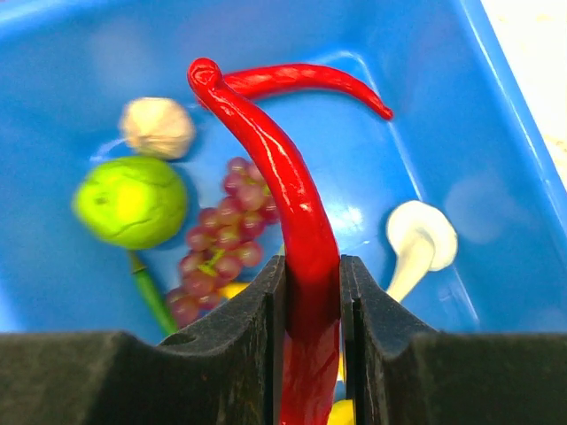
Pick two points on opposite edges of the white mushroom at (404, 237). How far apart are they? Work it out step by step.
Actual size: about 5.4 cm
Endpoints: (389, 217), (429, 271)
Apparent size = sqrt((429 - 389)^2 + (271 - 217)^2) = 67 px
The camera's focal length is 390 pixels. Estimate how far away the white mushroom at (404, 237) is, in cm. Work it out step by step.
Distance = focal length * actual size / apparent size = 390 * 5.4 / 67 = 31.4 cm
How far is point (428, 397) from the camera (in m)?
0.031
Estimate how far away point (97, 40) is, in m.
0.215
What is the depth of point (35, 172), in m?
0.241
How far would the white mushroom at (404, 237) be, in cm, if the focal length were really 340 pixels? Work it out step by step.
Distance = focal length * actual size / apparent size = 340 * 5.4 / 67 = 27.4 cm
